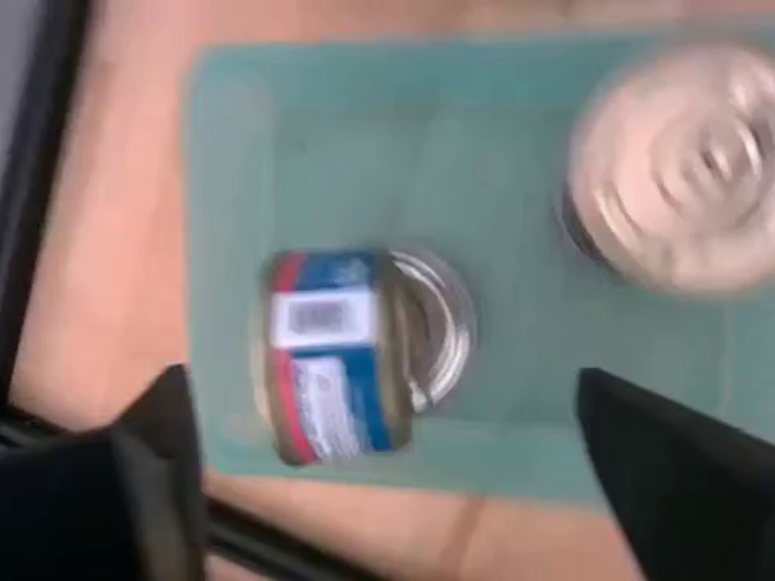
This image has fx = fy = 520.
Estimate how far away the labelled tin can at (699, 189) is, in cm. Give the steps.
True span ≈ 9.0 cm
Opposite edges: (678, 292), (731, 42)
Apparent span = √((731 − 678)² + (292 − 42)²) = 256 px
Depth = focal length × true span ÷ apparent span = 520 × 9.0 ÷ 256 = 18.3 cm
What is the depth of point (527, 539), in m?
0.282
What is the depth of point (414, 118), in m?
0.268
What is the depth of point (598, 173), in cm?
19.0
